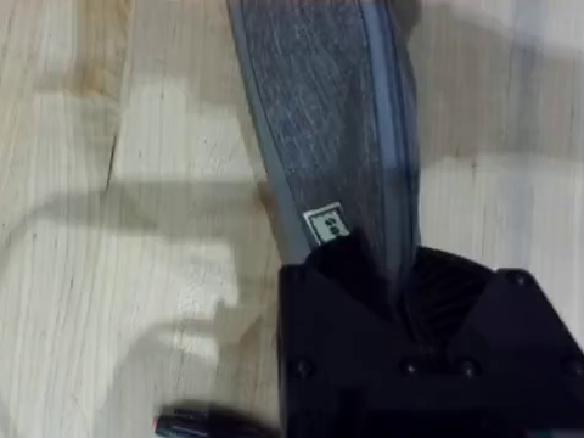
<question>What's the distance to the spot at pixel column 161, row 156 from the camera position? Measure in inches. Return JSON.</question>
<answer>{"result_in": 9.8}</answer>
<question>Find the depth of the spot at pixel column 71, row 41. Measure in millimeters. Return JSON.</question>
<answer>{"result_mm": 247}</answer>
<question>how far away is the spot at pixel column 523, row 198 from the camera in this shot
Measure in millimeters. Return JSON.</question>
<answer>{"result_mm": 281}</answer>
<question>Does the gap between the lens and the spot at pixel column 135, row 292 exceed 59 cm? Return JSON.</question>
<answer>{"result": false}</answer>
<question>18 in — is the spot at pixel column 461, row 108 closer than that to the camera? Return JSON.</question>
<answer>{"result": true}</answer>
